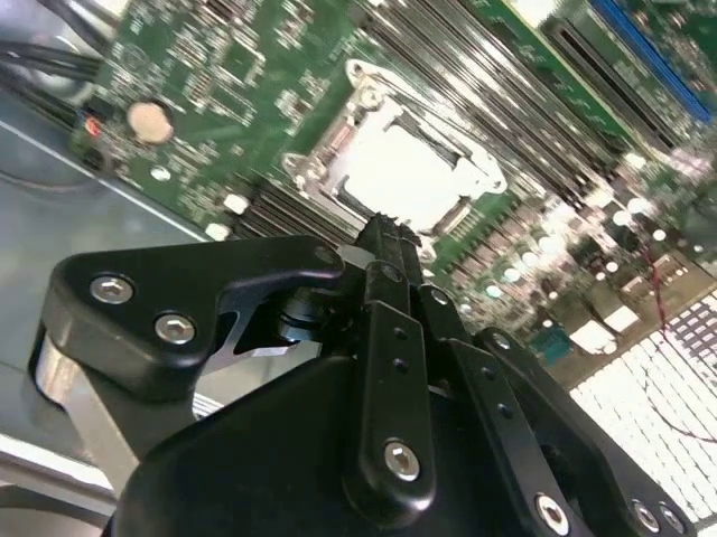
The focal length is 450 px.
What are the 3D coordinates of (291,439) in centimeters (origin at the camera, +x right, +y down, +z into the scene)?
(-1.0, 2.6, 6.5)

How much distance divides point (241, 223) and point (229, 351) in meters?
0.156

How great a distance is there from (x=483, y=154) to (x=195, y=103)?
14.5 centimetres

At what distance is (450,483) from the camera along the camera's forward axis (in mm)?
70

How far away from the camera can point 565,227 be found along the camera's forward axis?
0.821 ft

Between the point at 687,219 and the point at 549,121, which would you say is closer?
the point at 549,121

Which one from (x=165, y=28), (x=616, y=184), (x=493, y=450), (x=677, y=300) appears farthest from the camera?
(x=677, y=300)

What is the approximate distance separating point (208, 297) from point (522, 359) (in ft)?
0.258

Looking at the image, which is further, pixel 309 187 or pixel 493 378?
pixel 309 187

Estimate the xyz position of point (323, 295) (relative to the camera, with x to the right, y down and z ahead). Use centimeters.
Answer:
(-0.8, 0.7, 10.9)

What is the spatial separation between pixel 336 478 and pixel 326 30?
0.191 metres

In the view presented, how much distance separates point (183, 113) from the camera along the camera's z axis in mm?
217

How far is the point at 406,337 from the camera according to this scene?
92mm

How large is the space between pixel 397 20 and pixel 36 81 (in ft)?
0.601

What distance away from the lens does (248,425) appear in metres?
0.064

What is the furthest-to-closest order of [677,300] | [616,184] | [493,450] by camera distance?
[677,300] > [616,184] > [493,450]

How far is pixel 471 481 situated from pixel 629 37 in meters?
0.211

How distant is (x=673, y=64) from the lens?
189mm

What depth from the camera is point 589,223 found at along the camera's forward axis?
0.817ft

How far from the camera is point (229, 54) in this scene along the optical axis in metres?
0.202

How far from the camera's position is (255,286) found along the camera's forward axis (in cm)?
9.2

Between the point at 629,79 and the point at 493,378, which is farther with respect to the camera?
the point at 629,79

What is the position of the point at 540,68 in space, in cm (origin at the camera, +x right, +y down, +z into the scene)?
(8.1, -8.7, 19.3)
